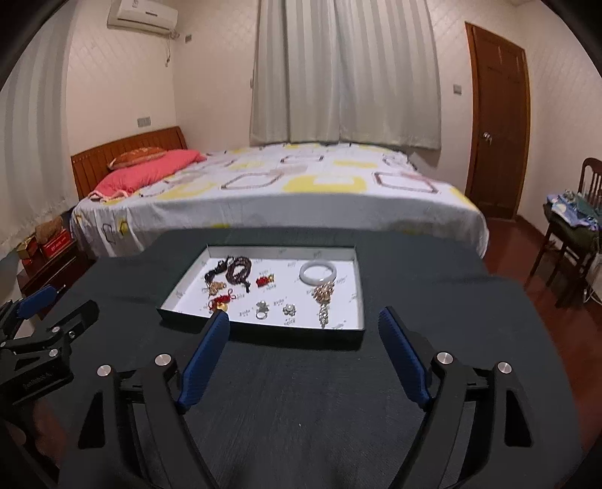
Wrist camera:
camera range to the jewelry tray at pixel (263, 331): 29.5 cm.
measured depth of the spot at pixel (218, 136): 193.6 cm.
depth reading for the spot at pixel (473, 172): 163.1 cm.
farther one between the spot at pixel (289, 429) and the spot at pixel (303, 373): The spot at pixel (303, 373).
farther item, the spot at pixel (264, 102) vs the spot at pixel (136, 348): The spot at pixel (264, 102).
the spot at pixel (375, 328) z distance from camera: 31.4 cm.
